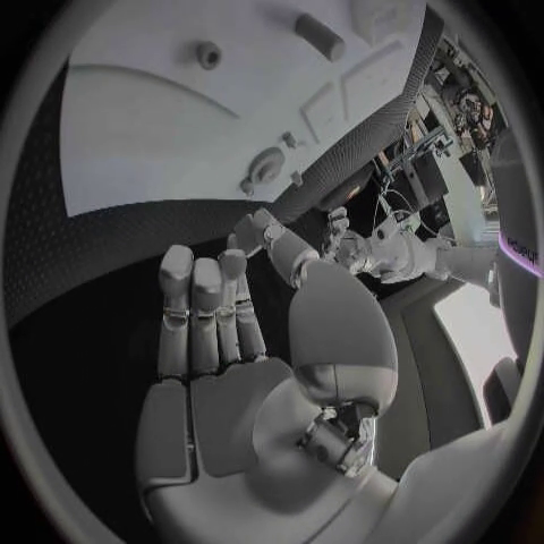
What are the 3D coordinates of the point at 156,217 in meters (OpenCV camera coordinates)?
(-0.151, -0.060, 0.169)

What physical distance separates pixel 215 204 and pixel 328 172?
1.232ft

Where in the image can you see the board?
(136, 136)

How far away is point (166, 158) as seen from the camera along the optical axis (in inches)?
4.33

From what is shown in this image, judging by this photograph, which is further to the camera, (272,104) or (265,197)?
(265,197)

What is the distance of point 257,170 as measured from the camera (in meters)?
0.204

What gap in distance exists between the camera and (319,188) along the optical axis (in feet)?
1.769

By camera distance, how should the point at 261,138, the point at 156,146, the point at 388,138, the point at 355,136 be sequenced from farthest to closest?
the point at 388,138 > the point at 355,136 > the point at 261,138 > the point at 156,146

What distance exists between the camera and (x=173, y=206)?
0.585 ft

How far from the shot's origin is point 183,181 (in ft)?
0.499

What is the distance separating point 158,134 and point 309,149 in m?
0.250

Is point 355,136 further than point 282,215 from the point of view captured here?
No

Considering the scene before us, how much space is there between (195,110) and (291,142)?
0.439ft

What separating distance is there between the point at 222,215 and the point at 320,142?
0.727ft

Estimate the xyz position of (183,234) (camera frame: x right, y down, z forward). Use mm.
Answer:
(-157, -56, 253)

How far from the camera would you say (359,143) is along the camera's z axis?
1.083ft

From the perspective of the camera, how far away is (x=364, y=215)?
231.4 centimetres

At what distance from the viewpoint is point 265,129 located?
0.155 m
